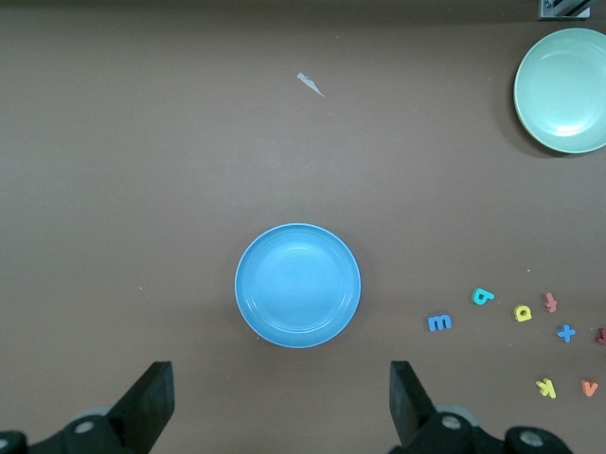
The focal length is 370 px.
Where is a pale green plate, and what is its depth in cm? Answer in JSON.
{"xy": [565, 90], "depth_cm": 60.0}
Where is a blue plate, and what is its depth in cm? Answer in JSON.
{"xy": [298, 285], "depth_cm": 59.6}
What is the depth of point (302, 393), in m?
0.606
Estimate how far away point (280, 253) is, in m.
0.594
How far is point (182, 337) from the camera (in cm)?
59.7
